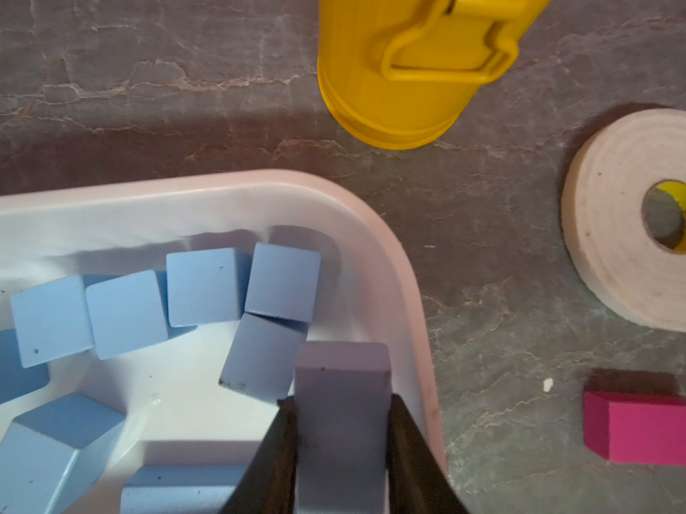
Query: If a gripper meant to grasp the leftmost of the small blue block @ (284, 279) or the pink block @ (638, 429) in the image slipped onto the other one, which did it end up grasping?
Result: the pink block
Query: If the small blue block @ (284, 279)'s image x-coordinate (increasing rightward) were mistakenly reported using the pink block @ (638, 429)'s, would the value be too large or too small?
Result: too large
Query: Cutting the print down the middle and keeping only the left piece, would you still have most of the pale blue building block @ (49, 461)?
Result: yes
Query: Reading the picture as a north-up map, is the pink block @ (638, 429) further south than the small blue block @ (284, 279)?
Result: yes
